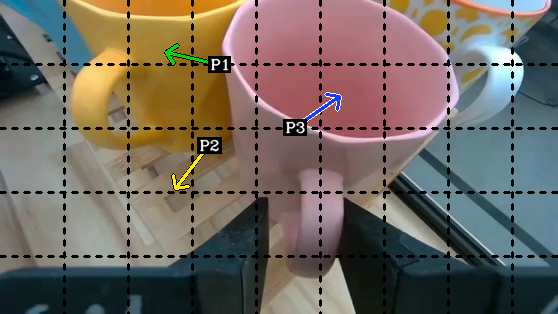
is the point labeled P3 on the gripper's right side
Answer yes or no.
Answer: yes
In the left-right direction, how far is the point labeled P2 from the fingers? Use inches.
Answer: 2.9 left
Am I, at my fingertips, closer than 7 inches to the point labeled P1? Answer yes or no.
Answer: yes
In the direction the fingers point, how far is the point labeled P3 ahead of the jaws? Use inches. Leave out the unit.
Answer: 2.1
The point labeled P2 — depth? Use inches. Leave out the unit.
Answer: 6.8
